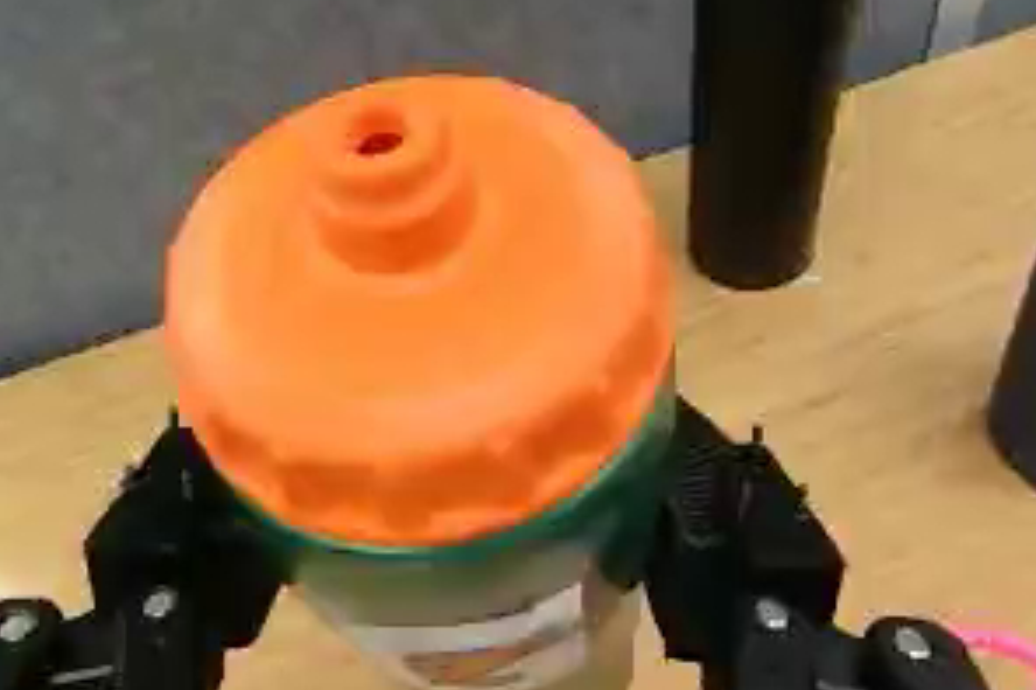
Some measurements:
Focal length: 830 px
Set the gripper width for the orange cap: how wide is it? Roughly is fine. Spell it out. Six centimetres.
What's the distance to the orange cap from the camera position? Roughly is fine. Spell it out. Ten centimetres.
